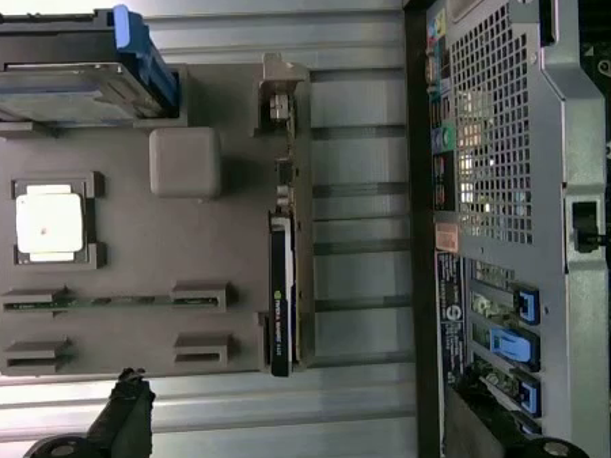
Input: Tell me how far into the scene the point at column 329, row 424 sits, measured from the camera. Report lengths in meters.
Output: 0.383 m
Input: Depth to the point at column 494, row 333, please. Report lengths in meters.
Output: 0.262 m
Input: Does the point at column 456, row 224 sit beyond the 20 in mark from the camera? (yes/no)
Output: no
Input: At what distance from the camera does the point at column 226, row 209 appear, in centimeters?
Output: 36.2 cm
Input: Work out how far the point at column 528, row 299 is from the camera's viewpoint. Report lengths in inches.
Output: 9.4 in
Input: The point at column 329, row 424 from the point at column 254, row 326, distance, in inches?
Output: 3.5 in
